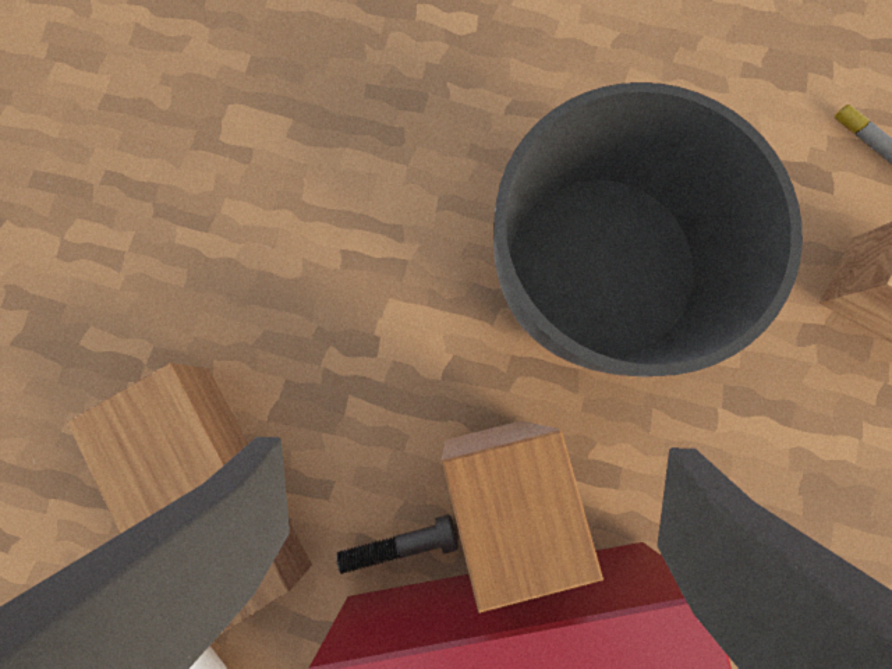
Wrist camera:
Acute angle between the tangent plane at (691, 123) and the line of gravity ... 4°
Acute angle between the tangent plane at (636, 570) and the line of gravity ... 0°
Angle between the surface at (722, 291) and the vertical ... 9°
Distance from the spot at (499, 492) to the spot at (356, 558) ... 10.3 cm
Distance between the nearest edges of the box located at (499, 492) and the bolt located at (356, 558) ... 0.5 cm
